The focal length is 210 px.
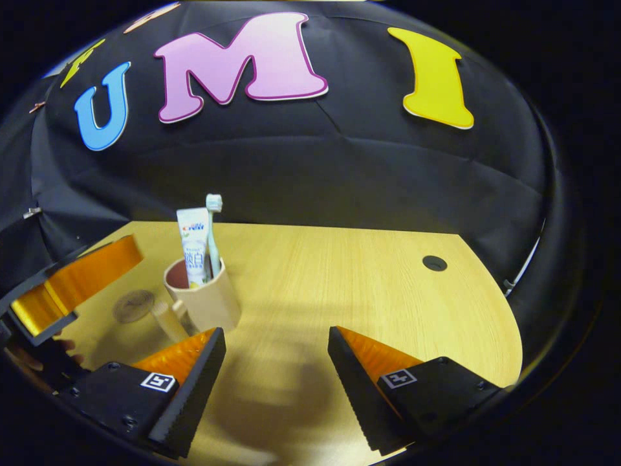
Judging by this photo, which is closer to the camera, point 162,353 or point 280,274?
point 162,353

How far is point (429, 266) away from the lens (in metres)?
0.336

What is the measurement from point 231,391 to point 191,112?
54.0cm

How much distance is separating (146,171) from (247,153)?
1.053ft

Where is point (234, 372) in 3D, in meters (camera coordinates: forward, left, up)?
(0.170, 0.075, -0.176)

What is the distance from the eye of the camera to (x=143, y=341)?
0.183 m

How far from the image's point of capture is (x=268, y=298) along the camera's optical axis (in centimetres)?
28.5

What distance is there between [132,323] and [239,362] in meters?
0.199

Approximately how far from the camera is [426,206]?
0.434 meters

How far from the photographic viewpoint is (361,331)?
0.748 feet

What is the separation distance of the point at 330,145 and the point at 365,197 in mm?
148

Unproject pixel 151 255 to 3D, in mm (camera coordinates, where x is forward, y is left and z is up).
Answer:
(388, 375, -60)

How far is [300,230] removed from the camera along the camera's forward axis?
476mm

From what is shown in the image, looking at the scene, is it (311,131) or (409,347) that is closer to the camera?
(409,347)

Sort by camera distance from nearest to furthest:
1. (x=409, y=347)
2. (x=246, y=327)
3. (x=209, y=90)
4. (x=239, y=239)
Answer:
(x=409, y=347), (x=246, y=327), (x=209, y=90), (x=239, y=239)

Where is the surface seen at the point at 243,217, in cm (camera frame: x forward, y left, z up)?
(52.3, 17.4, 4.8)

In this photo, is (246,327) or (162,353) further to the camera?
(246,327)

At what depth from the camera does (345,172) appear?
1.351 ft

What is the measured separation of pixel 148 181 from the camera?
45.0cm

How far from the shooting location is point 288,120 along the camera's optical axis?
0.344m

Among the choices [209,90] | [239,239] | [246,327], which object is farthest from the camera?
[239,239]

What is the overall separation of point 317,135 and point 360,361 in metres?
0.399

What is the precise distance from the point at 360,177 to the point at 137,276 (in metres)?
0.528
